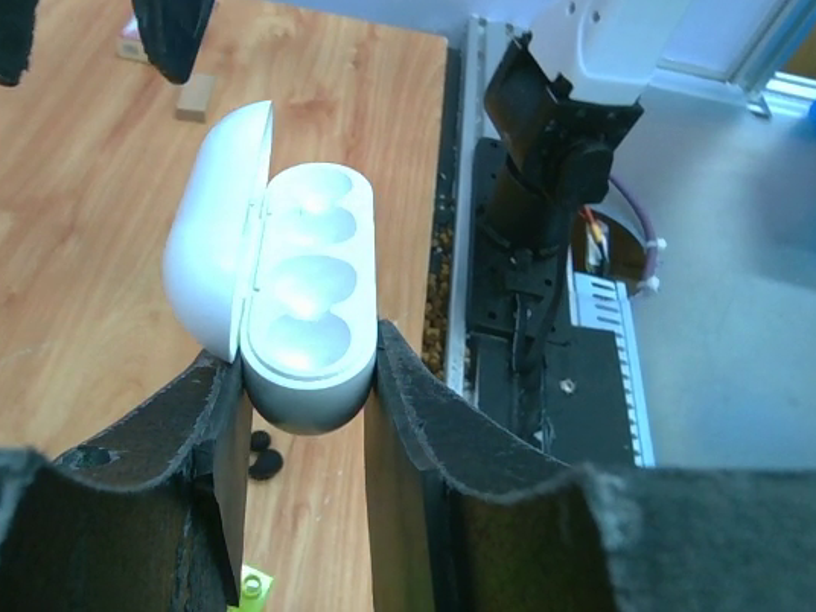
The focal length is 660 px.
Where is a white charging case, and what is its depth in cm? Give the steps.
Position in the image: (267, 258)
Edges: (163, 267), (375, 267)
Size in pixels = 375 − 163 = 212 px
Physical size ≈ 3.8 cm
Depth = focal length × physical size / size in pixels = 660 × 3.8 / 212 = 11.8 cm
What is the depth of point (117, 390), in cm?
38.0
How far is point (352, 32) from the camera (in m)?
0.657
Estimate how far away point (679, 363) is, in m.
0.443
